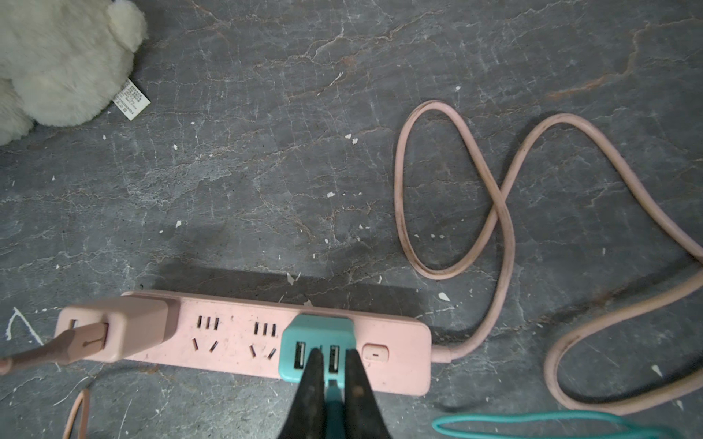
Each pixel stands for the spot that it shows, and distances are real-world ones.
[INFO] range the spot at pixel (197, 83) to the spot at pixel (141, 117): 61 mm.
[INFO] the spot at pixel (482, 190) depth value: 212 mm.
[INFO] the spot at pixel (557, 246) camera range: 203 mm.
[INFO] the spot at pixel (482, 190) → the spot at pixel (478, 190) length: 4 mm.
[INFO] Euclidean the spot at pixel (622, 78)–the spot at pixel (419, 32): 187 mm.
[INFO] the spot at pixel (478, 190) z-depth: 212 mm.
